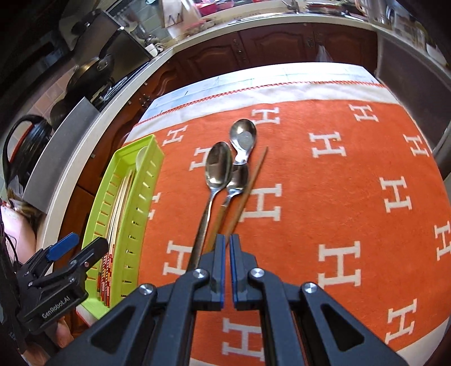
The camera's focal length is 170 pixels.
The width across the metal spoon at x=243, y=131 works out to 4 centimetres.
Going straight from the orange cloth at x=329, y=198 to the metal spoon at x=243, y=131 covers 15 centimetres.
